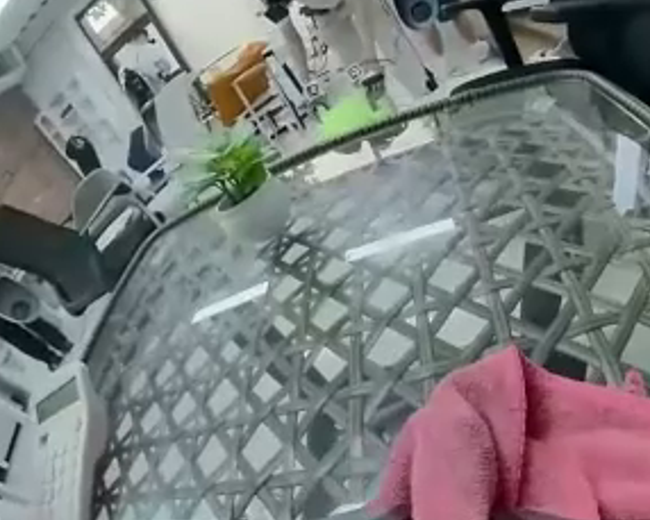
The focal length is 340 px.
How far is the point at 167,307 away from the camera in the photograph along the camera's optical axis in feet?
1.220

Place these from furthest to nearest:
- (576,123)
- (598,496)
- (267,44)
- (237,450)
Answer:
(267,44)
(576,123)
(237,450)
(598,496)

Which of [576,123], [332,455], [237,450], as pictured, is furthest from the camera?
[576,123]

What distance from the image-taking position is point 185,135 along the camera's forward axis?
182.2 centimetres

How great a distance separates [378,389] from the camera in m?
0.167

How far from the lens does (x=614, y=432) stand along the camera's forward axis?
0.075 m

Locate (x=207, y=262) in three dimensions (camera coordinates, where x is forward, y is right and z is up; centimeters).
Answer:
(38.5, -12.5, 0.0)

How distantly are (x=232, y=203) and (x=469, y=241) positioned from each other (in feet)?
0.639

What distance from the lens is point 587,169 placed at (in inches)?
7.71

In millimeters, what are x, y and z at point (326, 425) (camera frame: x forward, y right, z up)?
(169, -3, -86)

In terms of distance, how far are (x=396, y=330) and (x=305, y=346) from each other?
0.063 metres

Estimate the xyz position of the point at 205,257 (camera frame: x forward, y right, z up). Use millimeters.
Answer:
(396, -131, 5)

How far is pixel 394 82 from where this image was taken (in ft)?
6.153

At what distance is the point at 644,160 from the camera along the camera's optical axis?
0.169 m

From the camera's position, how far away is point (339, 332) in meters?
0.210

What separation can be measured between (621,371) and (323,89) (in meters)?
4.113

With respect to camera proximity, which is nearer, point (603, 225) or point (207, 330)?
point (603, 225)

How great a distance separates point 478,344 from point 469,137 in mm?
222

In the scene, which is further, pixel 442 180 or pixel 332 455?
pixel 442 180

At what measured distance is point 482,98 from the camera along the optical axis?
1.086ft

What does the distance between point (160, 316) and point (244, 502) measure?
0.247 metres

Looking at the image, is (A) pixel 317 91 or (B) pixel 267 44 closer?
(B) pixel 267 44

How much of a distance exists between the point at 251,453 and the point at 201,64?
15.049 ft
